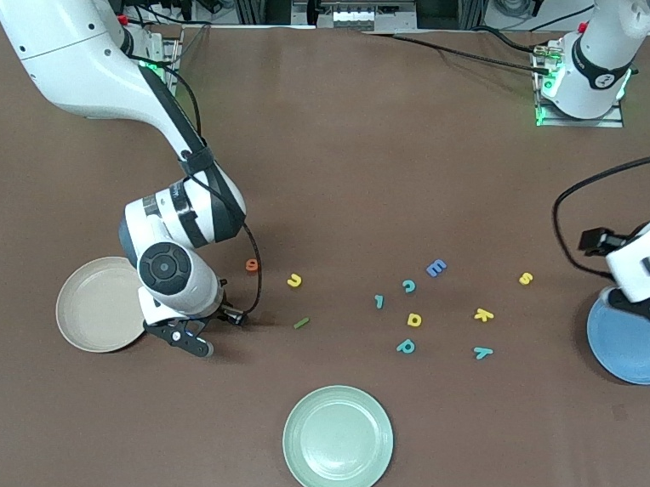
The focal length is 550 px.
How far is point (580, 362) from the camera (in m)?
1.08
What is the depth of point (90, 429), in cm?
103.6
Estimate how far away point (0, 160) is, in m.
1.23
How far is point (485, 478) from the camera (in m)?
1.01
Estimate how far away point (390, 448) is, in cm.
100.8
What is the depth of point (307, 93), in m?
1.27
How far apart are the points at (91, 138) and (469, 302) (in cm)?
91.0
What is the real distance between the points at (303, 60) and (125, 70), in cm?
69.7
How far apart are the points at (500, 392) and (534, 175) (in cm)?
48.8
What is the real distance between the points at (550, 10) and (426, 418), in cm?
196.4
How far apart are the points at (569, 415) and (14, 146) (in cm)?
130.2
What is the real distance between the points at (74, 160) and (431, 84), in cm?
82.4
